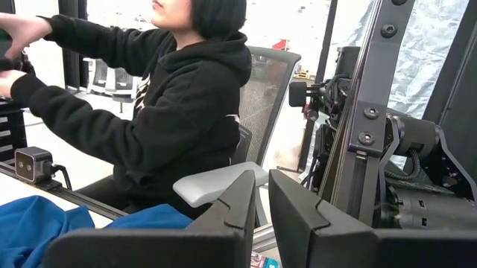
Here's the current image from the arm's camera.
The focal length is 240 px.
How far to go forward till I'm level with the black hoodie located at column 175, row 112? Approx. 312 millimeters.
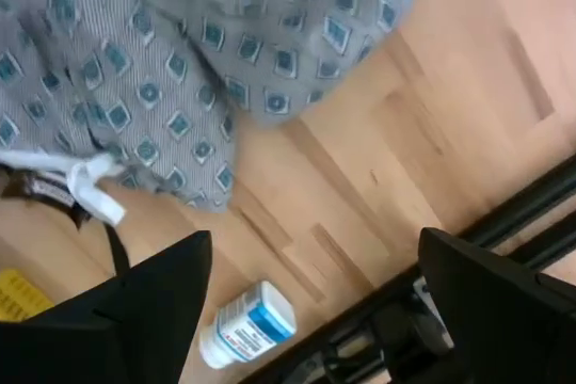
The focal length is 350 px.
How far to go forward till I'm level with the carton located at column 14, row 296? Approx. 141 millimeters.
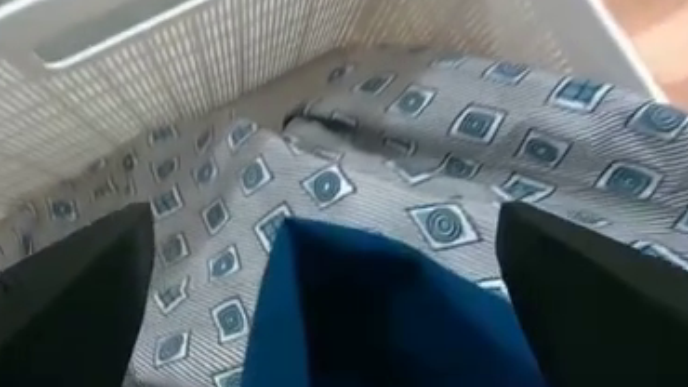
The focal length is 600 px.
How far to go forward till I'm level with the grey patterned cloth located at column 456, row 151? Approx. 144 millimeters.
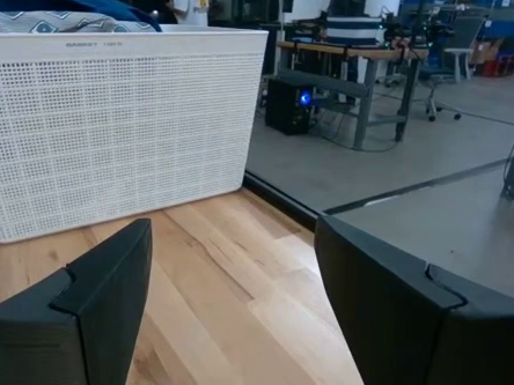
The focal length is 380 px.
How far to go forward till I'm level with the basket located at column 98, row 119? Approx. 295 millimeters.
